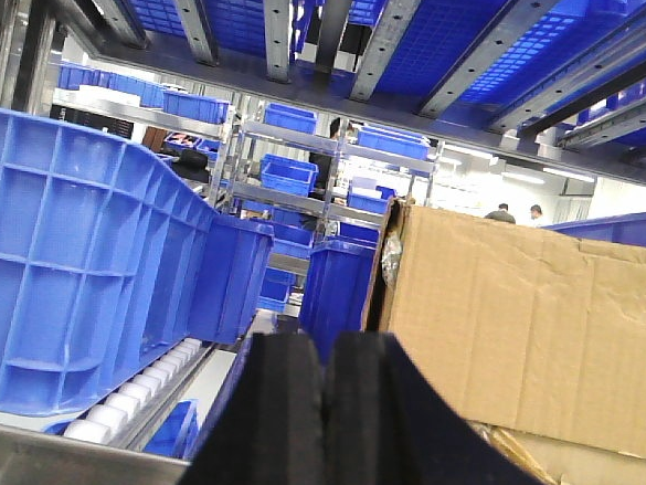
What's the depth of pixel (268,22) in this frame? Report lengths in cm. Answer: 84.9 centimeters.
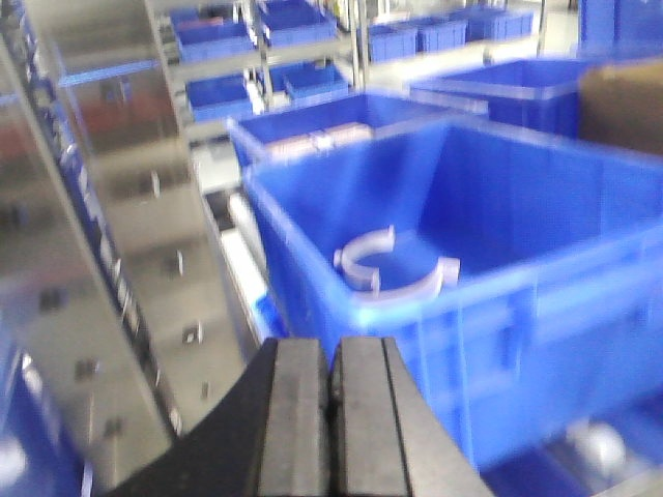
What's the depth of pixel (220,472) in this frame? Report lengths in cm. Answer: 7.0 centimeters.
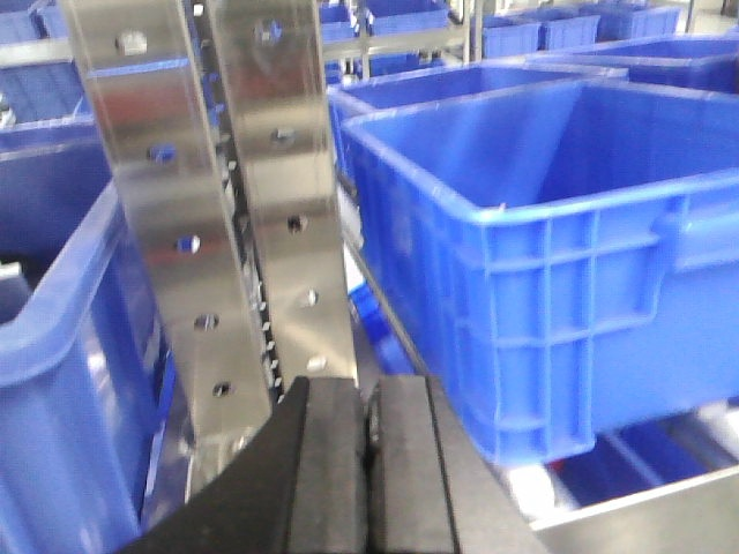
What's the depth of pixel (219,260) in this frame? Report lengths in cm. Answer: 31.0 centimeters.
